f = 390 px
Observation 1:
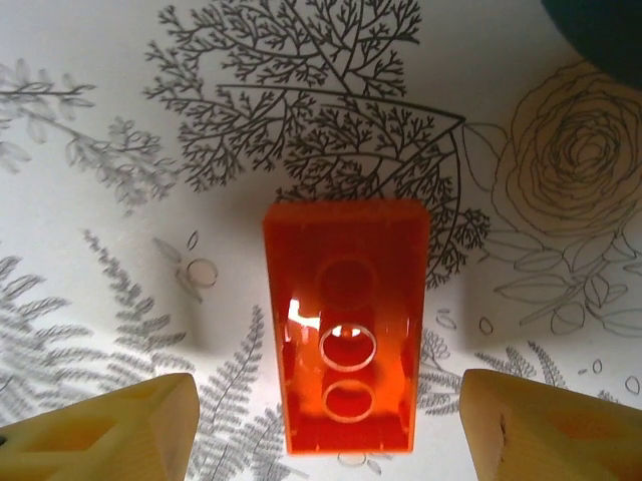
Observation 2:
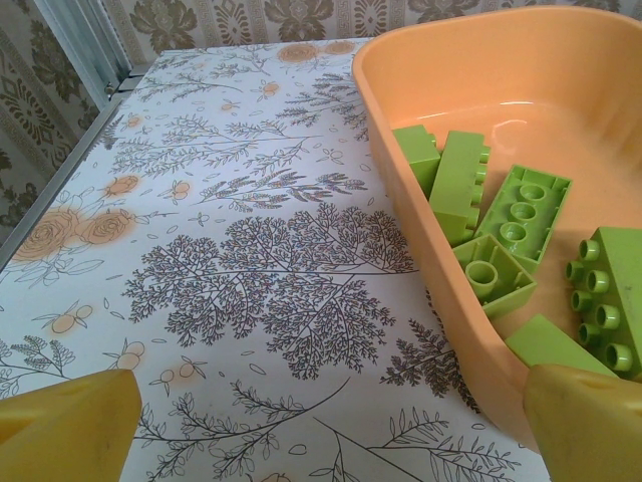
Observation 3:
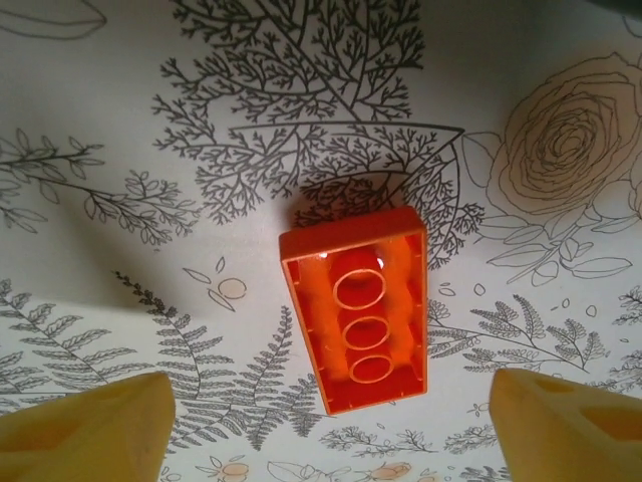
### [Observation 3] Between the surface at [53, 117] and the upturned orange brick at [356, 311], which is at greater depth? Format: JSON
{"result": "upturned orange brick at [356, 311]"}

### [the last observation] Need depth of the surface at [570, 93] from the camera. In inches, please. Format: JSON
{"result_in": 3.3}

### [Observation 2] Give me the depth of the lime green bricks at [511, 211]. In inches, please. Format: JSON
{"result_in": 7.8}

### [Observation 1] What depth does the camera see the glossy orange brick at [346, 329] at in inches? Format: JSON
{"result_in": 3.5}

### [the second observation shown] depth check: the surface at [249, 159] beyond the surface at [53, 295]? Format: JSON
{"result": true}

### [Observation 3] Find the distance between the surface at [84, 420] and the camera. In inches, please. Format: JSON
{"result_in": 2.7}

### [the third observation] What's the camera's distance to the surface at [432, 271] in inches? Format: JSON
{"result_in": 4.3}

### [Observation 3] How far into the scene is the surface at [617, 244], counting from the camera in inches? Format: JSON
{"result_in": 4.5}

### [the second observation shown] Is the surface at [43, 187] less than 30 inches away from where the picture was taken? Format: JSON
{"result": true}

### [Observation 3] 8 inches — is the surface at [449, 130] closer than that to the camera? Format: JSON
{"result": true}

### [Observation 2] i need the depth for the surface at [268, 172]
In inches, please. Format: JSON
{"result_in": 10.4}

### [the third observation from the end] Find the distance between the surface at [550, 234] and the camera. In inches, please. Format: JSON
{"result_in": 3.5}

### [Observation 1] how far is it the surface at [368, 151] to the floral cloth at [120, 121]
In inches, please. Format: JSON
{"result_in": 2.0}

